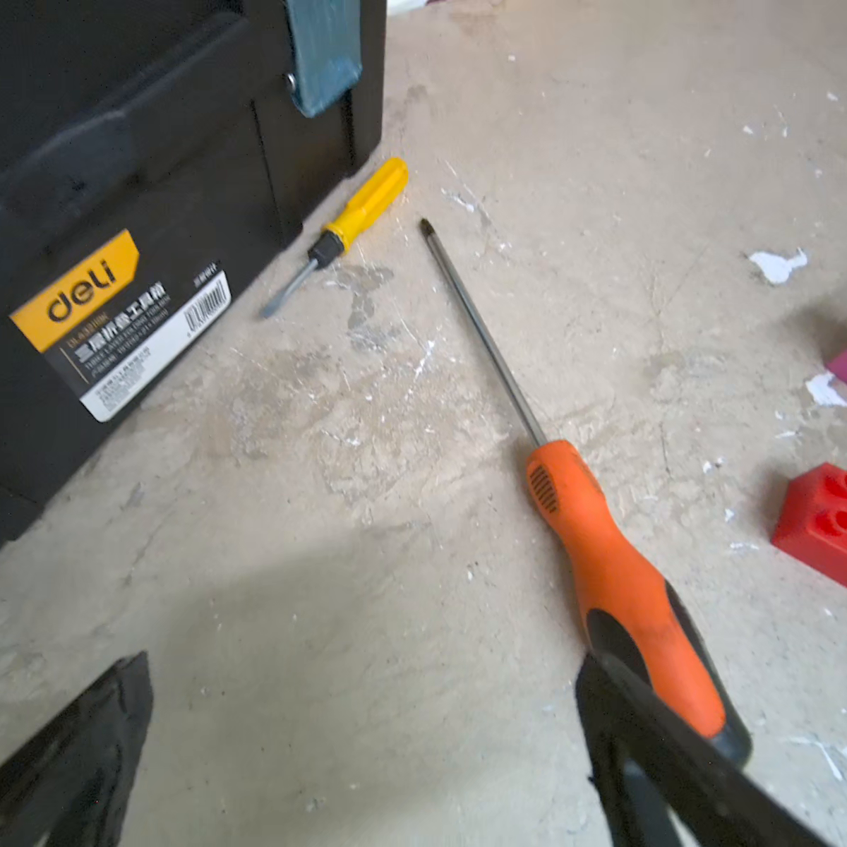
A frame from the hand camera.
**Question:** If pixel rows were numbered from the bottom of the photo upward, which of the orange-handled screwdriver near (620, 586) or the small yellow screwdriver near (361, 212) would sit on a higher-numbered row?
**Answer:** the small yellow screwdriver

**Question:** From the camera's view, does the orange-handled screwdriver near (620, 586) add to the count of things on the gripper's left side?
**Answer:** no

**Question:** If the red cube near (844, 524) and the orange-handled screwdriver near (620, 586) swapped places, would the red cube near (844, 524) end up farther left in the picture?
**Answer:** yes

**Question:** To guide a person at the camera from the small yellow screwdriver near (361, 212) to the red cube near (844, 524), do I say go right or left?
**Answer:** right

